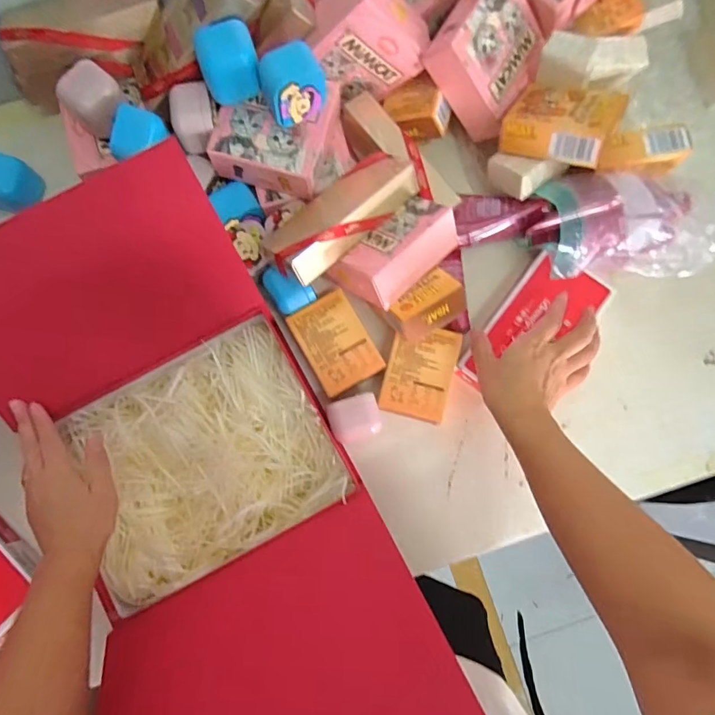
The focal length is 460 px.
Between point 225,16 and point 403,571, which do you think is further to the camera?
point 225,16

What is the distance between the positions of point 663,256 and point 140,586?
640mm

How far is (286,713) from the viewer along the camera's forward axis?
306mm

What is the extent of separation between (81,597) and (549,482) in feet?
1.264

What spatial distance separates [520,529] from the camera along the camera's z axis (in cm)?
49.5

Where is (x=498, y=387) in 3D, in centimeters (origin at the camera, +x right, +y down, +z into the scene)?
(12.7, 2.9, 41.6)

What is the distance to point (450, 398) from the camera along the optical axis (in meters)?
0.518

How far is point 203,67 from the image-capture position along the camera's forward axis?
0.440 meters

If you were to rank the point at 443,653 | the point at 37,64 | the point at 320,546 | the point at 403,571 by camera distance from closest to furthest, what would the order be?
the point at 443,653 → the point at 403,571 → the point at 320,546 → the point at 37,64

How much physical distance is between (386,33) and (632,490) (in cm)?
53.0

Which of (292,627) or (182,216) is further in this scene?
(182,216)

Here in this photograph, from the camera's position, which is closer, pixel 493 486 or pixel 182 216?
pixel 182 216

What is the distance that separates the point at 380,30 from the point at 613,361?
1.402 feet

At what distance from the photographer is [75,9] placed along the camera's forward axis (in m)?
0.517

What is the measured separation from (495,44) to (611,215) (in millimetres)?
211

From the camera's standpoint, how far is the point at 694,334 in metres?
0.545

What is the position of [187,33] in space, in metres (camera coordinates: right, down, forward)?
(-0.167, -0.314, 0.459)

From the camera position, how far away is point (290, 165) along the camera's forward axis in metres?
0.469

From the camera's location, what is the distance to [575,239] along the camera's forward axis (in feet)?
1.534

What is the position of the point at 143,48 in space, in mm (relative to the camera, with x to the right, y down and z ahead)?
(-230, -326, 498)

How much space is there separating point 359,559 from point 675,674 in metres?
0.211

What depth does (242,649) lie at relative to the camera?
341 mm

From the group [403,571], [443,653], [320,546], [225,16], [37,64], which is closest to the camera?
[443,653]
